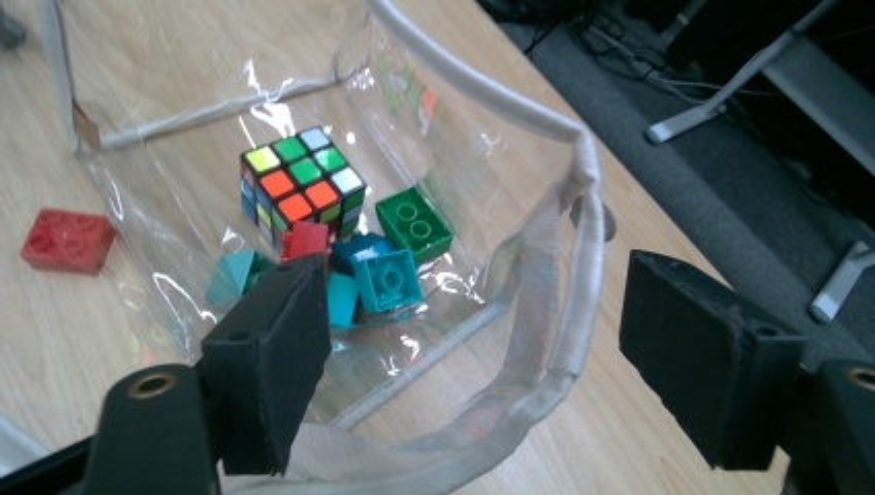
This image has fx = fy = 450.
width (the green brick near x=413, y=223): 0.037 metres.
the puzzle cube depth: 0.264 metres.
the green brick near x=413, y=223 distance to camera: 0.297 metres.
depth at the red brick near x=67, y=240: 0.246 metres.
